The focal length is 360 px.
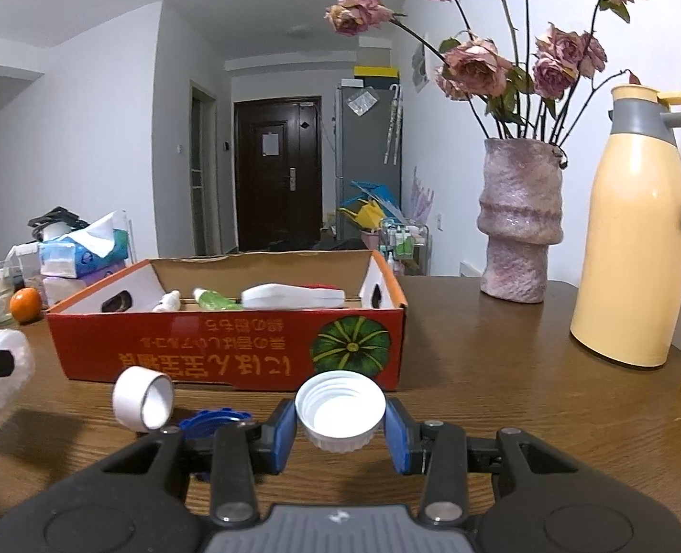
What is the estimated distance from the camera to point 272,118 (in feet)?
14.398

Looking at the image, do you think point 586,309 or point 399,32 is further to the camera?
point 399,32

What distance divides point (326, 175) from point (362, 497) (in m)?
4.704

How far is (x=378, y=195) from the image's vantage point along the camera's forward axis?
255.9 cm

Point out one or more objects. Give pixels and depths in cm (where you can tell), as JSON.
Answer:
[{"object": "pink vase", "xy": [519, 226], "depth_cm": 44.7}, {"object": "blue cap", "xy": [215, 420]}, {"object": "white tape roll", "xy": [143, 398], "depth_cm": 19.3}, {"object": "white bottle cap", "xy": [340, 410], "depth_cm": 13.9}, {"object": "orange cardboard box", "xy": [225, 356], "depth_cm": 25.7}, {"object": "yellow thermos", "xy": [636, 236], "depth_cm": 26.8}]

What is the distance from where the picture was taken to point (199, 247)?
3.619 metres

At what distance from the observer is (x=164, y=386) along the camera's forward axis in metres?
0.227

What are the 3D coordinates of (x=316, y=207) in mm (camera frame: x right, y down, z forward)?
(-315, -936, 4734)

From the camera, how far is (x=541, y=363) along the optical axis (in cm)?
30.7

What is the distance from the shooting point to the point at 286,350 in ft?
0.840

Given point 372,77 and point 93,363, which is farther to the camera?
point 372,77

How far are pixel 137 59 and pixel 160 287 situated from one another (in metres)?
2.874

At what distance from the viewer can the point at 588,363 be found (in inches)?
11.75

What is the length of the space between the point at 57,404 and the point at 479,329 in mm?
453

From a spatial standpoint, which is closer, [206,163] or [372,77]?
[372,77]

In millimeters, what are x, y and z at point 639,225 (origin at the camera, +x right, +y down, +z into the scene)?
(300, -64, 263)

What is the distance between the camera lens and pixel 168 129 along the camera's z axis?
266.8cm

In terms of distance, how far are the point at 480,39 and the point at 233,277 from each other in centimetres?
43.4
